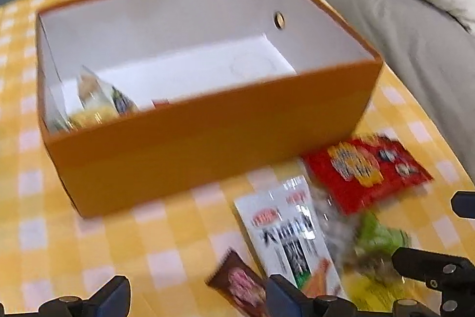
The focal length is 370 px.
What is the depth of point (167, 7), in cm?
39.1
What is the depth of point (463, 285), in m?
0.13
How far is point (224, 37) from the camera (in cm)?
45.5
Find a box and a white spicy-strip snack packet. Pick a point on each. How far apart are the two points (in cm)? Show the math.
Box: at (278, 80), depth: about 25.7 cm
White spicy-strip snack packet: at (281, 223), depth: about 28.8 cm
Difference in the image plane: about 10.8 cm
Depth difference = 28.8 - 25.7 = 3.1 cm
Straight-line distance = sqrt(difference in the image plane^2 + depth difference^2) = sqrt(10.8^2 + 3.1^2) = 11.2 cm
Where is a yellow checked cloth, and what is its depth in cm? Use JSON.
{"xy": [24, 249], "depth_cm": 30.4}
